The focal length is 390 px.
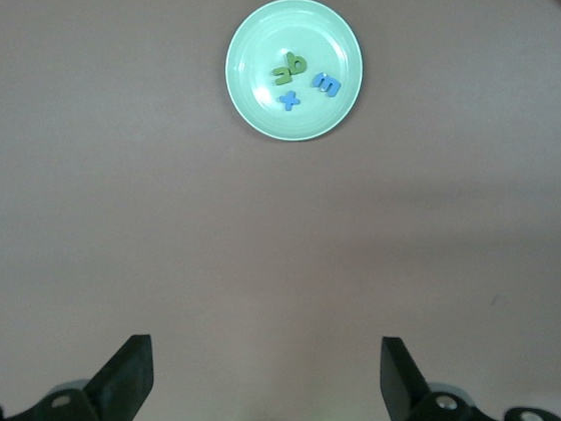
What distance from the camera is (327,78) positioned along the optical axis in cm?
57.9

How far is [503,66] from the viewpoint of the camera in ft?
1.886

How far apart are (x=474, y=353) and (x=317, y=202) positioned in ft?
1.240

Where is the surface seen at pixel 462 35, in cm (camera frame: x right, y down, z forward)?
(27.2, -26.2, 57.0)

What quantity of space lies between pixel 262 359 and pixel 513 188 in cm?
50.1

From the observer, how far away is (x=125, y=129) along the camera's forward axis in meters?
0.616

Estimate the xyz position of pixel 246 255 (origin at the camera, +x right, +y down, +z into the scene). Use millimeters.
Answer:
(-55, 73, 642)

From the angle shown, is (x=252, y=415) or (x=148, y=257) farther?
(x=252, y=415)

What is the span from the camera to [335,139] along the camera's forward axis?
604 millimetres

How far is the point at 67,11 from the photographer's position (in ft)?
1.937

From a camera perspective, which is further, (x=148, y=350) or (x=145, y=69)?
(x=145, y=69)

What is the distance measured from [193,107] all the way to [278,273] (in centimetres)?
29.7

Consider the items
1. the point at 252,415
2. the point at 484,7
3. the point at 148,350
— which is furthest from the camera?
the point at 252,415

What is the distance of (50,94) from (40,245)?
0.807 ft

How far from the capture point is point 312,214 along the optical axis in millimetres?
625

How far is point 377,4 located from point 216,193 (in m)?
0.376

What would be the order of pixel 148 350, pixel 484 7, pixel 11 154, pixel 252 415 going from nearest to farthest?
1. pixel 148 350
2. pixel 484 7
3. pixel 11 154
4. pixel 252 415

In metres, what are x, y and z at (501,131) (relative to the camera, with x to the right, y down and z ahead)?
(0.343, -0.122, 0.591)

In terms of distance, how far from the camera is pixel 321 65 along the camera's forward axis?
581mm

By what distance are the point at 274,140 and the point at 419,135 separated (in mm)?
225

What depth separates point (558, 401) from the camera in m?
0.662

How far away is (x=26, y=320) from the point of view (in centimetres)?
67.8

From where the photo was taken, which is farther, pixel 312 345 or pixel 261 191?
pixel 312 345
